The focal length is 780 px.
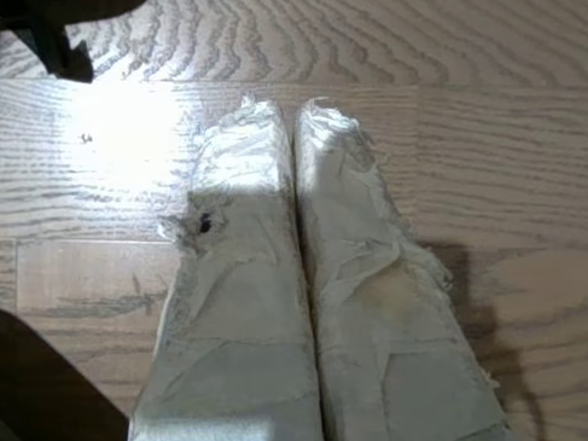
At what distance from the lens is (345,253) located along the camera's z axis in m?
0.09

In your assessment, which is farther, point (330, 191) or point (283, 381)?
point (330, 191)

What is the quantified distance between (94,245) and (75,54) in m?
0.16

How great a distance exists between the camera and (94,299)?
64.3 centimetres

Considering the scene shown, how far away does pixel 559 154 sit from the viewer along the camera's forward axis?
664mm

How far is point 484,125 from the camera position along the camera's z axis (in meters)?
0.66

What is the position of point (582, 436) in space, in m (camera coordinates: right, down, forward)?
(0.239, 0.181, 0.689)

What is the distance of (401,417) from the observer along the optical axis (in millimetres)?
77

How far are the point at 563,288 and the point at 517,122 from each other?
144 millimetres

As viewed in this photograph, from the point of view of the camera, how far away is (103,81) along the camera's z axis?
629 mm

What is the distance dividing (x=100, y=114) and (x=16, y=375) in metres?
0.23

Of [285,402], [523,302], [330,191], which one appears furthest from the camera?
[523,302]

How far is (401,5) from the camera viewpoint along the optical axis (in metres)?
0.65

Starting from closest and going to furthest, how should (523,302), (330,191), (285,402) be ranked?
(285,402) < (330,191) < (523,302)

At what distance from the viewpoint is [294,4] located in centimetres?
63.8

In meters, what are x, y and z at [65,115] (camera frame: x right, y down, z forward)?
(-0.193, -0.088, 0.629)

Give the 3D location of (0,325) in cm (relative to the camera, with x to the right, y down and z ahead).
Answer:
(-24.9, 8.8, 63.7)

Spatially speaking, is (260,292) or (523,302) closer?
(260,292)

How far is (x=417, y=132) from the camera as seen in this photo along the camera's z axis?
65.4 centimetres

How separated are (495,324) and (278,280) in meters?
0.61

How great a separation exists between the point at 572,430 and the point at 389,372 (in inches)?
26.20

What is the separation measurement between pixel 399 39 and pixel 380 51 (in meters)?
0.02

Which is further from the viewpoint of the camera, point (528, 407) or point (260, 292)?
point (528, 407)
